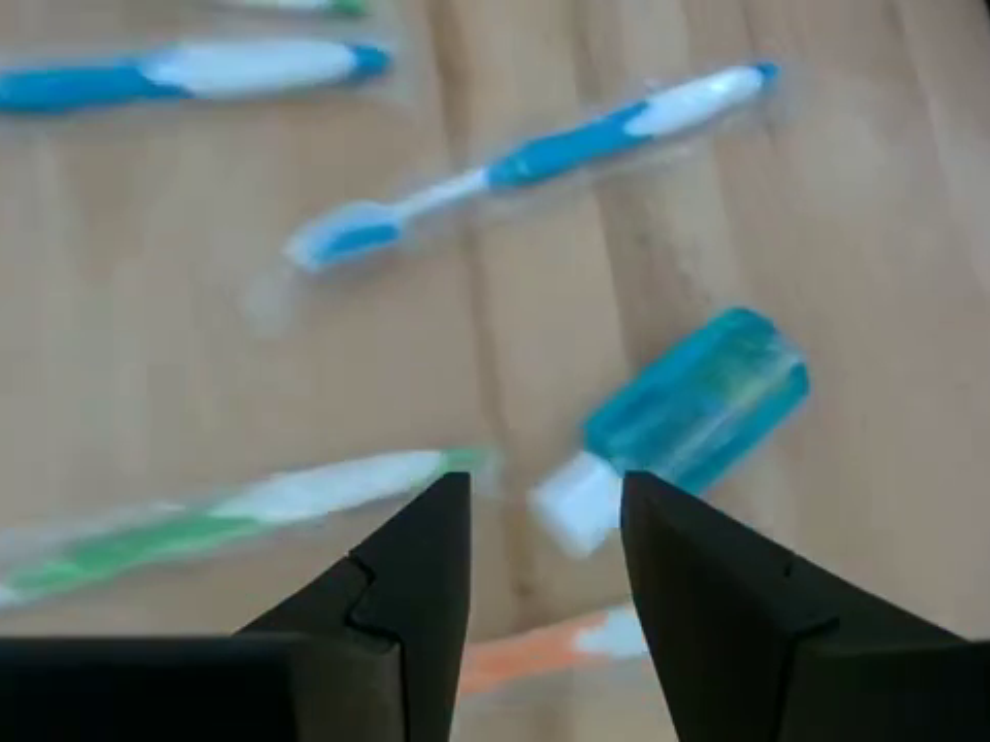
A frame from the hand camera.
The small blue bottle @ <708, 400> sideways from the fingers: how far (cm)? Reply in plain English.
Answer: 5.3 centimetres to the right, approximately.
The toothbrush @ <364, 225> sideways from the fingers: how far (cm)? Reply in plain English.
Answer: 4.4 centimetres to the left, approximately.
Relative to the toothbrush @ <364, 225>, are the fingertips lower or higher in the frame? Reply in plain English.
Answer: In the frame, the fingertips appear lower than the toothbrush @ <364, 225>.
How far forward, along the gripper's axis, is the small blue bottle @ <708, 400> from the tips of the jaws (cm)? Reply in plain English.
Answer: Estimated 7.8 centimetres.
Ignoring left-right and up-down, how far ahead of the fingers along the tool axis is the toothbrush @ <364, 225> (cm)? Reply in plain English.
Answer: Around 9.5 centimetres to go.
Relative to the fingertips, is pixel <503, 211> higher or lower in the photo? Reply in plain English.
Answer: Pixel <503, 211> is higher in the photo.
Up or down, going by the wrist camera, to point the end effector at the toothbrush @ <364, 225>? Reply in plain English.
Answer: Shift up, then it points at the toothbrush @ <364, 225>.
